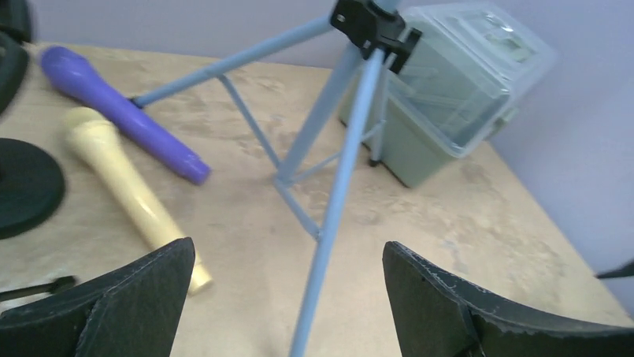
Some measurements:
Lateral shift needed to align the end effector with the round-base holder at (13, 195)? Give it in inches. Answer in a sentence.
Centering the tool tip on the round-base holder at (13, 195) calls for a sideways translation of 10.2 in left.
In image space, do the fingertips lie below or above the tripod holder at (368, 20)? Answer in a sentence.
In the picture, the fingertips are below the tripod holder at (368, 20).
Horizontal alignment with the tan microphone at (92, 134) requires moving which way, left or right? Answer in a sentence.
Measured against the claw, the tan microphone at (92, 134) lies left.
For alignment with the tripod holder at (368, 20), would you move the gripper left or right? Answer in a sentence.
Horizontally, the tripod holder at (368, 20) is offset from the gripper to the right.
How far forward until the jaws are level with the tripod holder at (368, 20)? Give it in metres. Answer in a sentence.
The approach-axis offset between the TCP and the tripod holder at (368, 20) is 0.179 m.
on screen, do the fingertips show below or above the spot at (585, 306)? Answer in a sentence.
In the shot, the fingertips are above the spot at (585, 306).
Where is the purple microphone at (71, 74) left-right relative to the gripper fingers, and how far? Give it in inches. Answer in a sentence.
The left-right offset of the purple microphone at (71, 74) with respect to the end effector is 10.2 in left.
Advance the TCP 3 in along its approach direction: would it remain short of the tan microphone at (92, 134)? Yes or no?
Yes.
